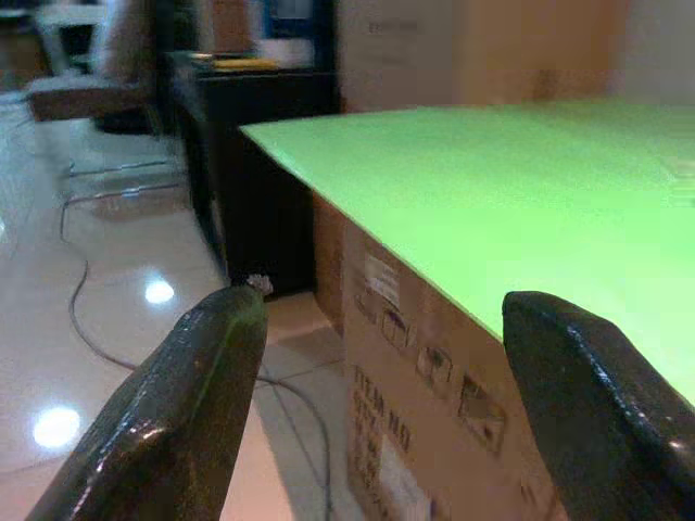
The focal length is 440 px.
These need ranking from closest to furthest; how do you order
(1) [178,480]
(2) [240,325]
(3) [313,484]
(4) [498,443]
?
(1) [178,480]
(2) [240,325]
(4) [498,443]
(3) [313,484]

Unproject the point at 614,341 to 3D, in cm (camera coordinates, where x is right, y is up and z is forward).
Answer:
(4.3, -1.3, 7.1)

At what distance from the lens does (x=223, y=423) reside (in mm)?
73

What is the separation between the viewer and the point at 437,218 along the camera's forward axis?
27.7 cm

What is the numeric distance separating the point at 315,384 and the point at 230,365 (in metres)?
0.849

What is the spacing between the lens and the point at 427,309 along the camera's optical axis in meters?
0.389

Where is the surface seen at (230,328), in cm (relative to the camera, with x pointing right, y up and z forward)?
(-2.1, -1.2, 7.6)

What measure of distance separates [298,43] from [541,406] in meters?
1.008

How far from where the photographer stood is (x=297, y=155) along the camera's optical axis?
0.398m

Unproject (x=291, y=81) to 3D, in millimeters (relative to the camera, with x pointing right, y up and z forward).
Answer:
(-116, 356, 871)

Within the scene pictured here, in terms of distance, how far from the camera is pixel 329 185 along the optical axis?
33.0 centimetres

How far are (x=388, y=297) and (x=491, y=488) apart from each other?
0.191 m

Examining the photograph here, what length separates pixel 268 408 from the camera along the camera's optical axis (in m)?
0.842

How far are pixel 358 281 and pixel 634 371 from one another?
44.5cm

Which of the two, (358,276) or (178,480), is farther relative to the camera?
(358,276)

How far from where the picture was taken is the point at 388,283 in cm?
44.4

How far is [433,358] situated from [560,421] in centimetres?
32.9

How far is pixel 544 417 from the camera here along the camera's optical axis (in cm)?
8.3

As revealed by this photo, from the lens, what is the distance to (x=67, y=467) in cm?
5.6

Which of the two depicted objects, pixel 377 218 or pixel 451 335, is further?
pixel 451 335

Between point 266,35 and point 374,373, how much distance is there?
988mm

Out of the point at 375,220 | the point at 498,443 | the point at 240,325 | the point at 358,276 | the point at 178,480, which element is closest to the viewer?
the point at 178,480
